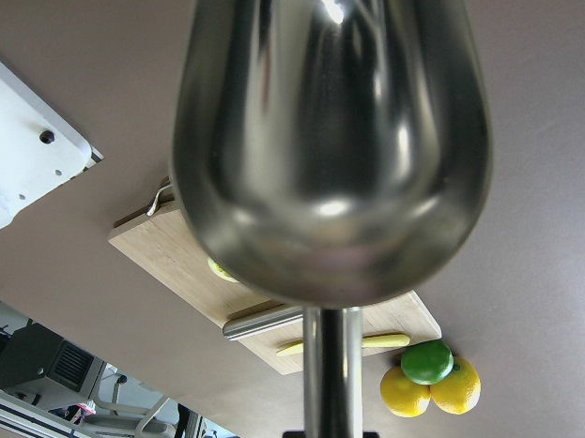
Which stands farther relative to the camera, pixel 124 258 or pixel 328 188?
pixel 124 258

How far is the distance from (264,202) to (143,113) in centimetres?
29.1

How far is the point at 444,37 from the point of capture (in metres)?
0.190

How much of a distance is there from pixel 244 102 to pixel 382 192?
0.134ft

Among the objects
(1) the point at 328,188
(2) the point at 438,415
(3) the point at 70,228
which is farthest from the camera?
(2) the point at 438,415

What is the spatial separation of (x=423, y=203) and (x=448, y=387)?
1.684 ft

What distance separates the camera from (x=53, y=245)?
1.603 ft

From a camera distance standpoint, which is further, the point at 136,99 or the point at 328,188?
the point at 136,99

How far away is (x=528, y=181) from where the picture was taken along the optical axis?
0.379 meters

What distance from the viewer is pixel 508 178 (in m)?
0.378

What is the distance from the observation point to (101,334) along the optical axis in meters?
0.617

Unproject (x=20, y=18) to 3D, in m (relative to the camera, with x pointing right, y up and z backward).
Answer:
(-0.197, 0.146, -0.313)

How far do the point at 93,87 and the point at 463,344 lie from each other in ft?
1.694

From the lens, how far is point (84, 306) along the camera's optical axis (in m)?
0.569

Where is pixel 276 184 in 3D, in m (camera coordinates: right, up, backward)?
(-0.004, 0.008, -0.106)

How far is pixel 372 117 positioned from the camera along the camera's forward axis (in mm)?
107

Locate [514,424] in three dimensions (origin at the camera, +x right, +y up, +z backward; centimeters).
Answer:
(37.2, -34.5, -72.6)

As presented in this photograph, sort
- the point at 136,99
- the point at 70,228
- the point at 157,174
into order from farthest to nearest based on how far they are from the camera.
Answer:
the point at 70,228, the point at 157,174, the point at 136,99

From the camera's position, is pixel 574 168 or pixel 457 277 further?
pixel 457 277

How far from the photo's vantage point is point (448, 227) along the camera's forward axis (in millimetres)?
119

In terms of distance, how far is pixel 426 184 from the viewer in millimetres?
113

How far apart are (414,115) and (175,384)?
2.324 ft
